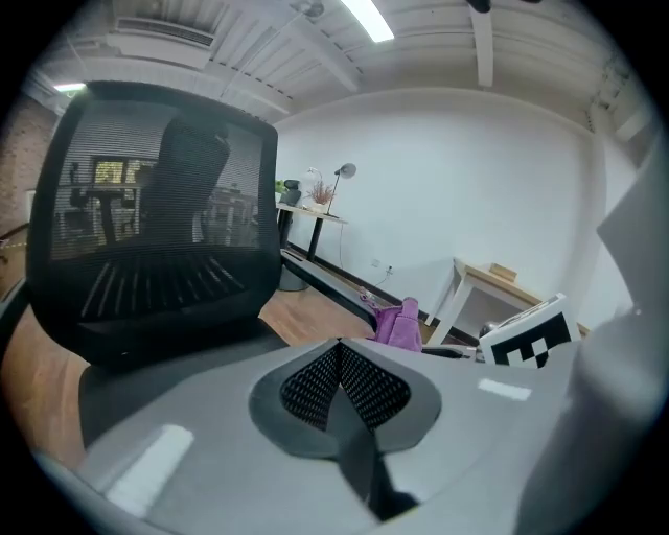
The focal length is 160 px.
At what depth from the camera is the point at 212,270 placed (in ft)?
0.85

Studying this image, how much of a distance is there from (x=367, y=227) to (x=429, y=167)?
3.160 feet

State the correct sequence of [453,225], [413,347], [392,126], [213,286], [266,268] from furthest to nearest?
[392,126], [453,225], [266,268], [213,286], [413,347]

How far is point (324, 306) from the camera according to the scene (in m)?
1.36

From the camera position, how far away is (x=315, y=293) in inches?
60.96

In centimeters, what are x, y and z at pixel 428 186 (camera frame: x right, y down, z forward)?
(96.3, -79.7, 139.9)

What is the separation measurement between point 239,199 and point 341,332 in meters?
1.06

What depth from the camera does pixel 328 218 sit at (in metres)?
1.17

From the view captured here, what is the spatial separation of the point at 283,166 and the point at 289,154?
27.1cm

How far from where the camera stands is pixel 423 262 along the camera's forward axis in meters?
1.51

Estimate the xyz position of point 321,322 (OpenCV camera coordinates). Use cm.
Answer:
(-10.0, 44.4, 114.4)

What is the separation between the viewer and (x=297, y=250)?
270.5 centimetres

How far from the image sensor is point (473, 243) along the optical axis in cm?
120.3

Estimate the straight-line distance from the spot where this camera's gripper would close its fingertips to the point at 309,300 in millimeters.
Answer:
1328

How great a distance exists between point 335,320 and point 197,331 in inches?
41.31

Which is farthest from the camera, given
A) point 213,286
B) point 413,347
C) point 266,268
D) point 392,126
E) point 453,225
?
point 392,126

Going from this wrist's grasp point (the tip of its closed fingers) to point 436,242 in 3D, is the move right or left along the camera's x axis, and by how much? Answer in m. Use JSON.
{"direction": "right", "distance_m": 1.011}

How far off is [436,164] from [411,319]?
1846 mm

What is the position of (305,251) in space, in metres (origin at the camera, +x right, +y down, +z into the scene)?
(-0.481, -0.203, 2.586)

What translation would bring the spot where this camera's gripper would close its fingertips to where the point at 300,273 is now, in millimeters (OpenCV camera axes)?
(-81, -33, 221)

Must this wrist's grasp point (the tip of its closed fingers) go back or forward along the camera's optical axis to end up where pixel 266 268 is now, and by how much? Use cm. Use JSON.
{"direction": "forward", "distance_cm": 22.4}

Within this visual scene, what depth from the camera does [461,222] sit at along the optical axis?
1250mm

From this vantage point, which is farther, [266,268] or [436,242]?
[436,242]

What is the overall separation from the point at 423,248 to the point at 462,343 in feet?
3.45

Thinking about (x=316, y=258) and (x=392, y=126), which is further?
(x=316, y=258)

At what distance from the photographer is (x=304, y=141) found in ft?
7.92

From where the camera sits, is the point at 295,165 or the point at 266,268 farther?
the point at 295,165
